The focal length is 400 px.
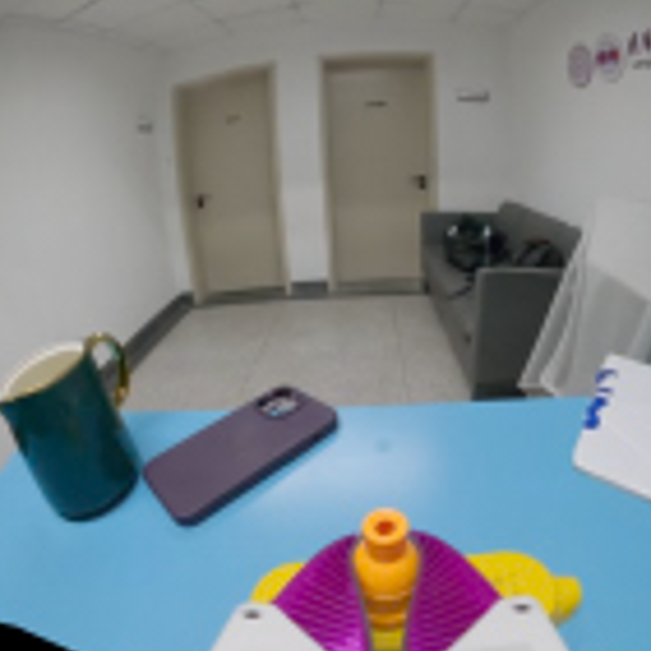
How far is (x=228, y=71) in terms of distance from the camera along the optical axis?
9.603 ft

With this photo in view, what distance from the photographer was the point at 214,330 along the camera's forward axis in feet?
10.22

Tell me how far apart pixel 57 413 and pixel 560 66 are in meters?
2.87

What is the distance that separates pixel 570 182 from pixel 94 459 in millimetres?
2651

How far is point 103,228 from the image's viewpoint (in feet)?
8.01

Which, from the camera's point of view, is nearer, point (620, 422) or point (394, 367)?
point (620, 422)

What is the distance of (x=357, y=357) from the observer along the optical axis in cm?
243.5

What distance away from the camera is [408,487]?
0.27 meters

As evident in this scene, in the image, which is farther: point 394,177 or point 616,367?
point 394,177

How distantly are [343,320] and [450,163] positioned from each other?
63.19 inches

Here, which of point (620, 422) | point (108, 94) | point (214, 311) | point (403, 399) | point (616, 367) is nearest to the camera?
point (620, 422)

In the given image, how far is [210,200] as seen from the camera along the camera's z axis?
11.433ft

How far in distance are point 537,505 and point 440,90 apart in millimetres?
3462

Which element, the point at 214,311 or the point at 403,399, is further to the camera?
the point at 214,311

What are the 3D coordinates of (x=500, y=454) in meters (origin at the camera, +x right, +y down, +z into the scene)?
(0.137, 0.100, 0.284)

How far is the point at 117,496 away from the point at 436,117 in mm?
3442

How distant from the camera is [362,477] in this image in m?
0.28

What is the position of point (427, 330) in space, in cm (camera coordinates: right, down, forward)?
(69.3, 2.2, 272.2)

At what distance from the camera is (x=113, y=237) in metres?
2.56

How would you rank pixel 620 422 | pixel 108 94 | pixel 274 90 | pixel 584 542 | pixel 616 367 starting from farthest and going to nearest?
pixel 274 90 > pixel 108 94 > pixel 616 367 > pixel 620 422 > pixel 584 542

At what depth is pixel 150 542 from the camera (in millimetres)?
233

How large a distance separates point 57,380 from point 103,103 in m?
2.93

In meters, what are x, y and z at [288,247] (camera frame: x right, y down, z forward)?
(-0.332, -0.694, 3.504)
